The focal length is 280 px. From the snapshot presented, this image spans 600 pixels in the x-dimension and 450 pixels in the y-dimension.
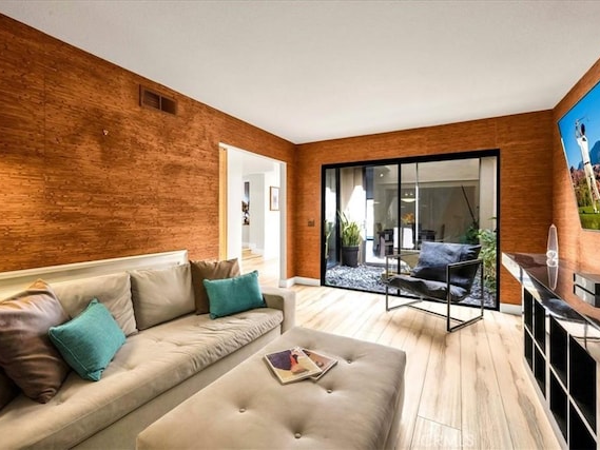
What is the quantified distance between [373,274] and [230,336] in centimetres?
374

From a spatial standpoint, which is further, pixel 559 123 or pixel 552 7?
pixel 559 123

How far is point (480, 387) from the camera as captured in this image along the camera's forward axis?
210cm

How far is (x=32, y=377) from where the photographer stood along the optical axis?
1209 millimetres

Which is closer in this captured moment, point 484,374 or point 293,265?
point 484,374

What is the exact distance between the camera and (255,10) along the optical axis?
1.72m

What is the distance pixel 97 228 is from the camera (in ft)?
7.27

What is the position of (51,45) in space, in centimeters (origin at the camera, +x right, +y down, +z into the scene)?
(-178, -128, 195)

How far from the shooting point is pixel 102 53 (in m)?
2.17

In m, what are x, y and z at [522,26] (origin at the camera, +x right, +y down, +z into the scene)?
(1.49, -1.33, 1.93)

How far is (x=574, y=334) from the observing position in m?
1.30

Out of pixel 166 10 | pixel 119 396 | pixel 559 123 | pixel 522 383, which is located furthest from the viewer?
pixel 559 123

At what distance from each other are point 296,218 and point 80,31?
3.67 m

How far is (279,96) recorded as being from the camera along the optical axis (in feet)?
9.81

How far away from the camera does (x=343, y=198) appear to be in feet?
17.0

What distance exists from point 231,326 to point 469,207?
390 cm

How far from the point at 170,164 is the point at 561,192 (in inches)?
162

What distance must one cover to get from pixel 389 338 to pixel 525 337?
42.8 inches

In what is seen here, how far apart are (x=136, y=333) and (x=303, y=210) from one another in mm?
3439

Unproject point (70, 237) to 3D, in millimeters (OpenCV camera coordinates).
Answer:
(-1729, 95, 2053)

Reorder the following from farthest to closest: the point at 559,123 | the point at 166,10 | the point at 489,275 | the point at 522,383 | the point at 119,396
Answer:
the point at 489,275 > the point at 559,123 > the point at 522,383 > the point at 166,10 > the point at 119,396

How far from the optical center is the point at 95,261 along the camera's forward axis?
7.14 feet

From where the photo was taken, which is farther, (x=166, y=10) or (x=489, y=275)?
(x=489, y=275)
